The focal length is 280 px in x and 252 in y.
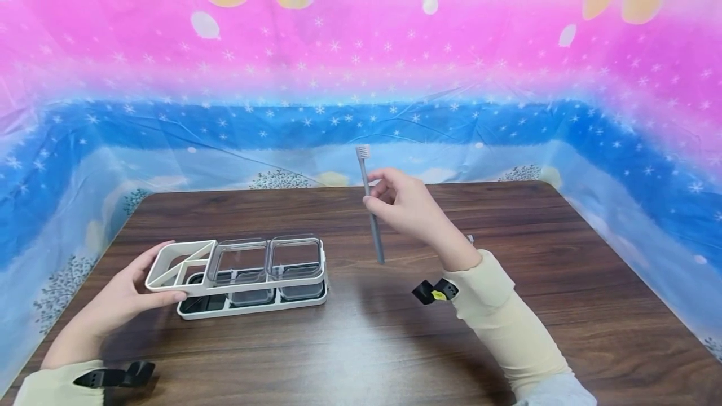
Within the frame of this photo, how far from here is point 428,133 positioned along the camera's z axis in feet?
2.08

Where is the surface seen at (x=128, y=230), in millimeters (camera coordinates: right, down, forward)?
(-477, 56, 567)

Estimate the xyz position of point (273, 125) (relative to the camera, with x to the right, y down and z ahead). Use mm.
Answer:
(-184, -176, 563)

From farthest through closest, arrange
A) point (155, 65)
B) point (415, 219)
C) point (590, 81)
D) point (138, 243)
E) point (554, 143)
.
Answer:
point (554, 143) → point (590, 81) → point (138, 243) → point (155, 65) → point (415, 219)

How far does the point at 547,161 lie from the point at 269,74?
0.71m

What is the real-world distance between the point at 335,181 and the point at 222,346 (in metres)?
0.42

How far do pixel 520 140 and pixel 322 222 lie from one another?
0.51 m

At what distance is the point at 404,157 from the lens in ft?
2.19

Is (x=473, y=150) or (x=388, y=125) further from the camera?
(x=473, y=150)

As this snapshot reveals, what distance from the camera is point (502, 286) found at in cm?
31.3

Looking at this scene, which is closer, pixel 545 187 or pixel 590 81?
pixel 590 81

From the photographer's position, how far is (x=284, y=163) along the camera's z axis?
2.073 ft

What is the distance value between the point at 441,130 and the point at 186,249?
0.55 meters

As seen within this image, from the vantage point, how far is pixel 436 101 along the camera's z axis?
59.1 centimetres

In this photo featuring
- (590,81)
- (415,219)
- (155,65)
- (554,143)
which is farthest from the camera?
(554,143)

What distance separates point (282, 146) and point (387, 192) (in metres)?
0.32

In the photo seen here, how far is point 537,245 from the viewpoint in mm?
586

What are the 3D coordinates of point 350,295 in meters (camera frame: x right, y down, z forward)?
(-0.026, 0.172, 0.482)

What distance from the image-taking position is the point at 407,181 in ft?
1.09

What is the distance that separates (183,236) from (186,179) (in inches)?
6.08

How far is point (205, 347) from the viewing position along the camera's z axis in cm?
40.6

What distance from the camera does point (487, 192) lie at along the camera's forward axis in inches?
28.22

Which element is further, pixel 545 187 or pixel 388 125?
pixel 545 187
